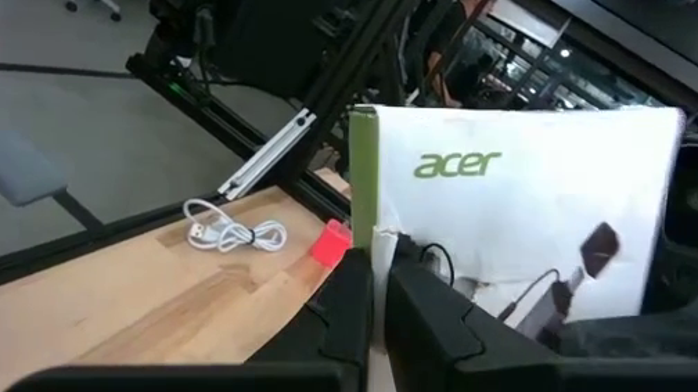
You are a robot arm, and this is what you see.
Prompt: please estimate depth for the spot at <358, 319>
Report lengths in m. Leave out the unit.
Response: 0.071

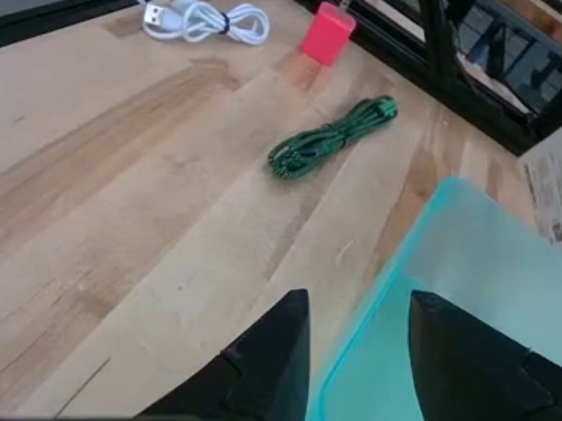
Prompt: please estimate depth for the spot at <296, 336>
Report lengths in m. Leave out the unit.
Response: 0.081

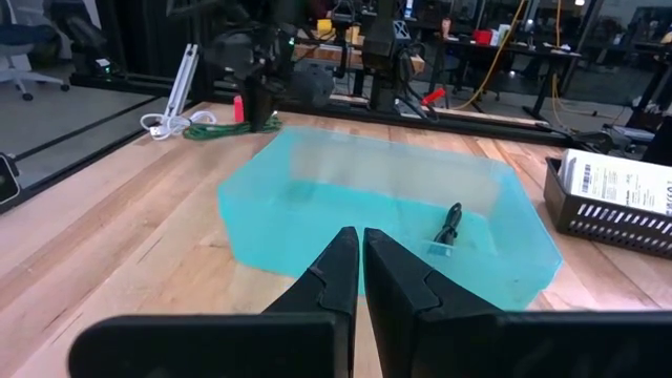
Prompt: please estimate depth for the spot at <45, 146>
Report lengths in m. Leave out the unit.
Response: 2.237

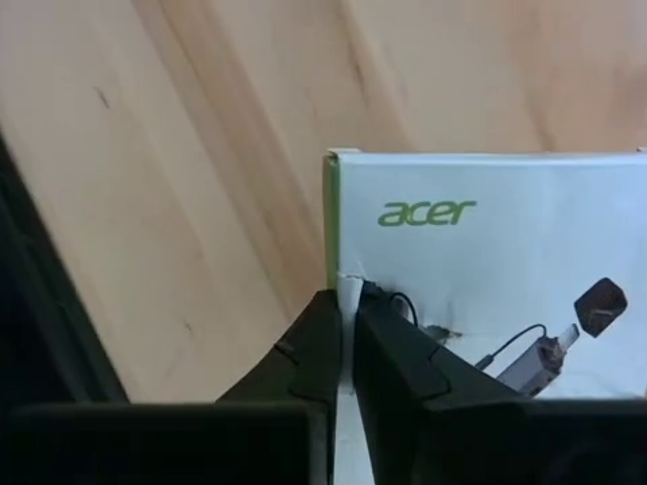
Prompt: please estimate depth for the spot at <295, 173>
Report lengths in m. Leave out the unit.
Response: 0.167

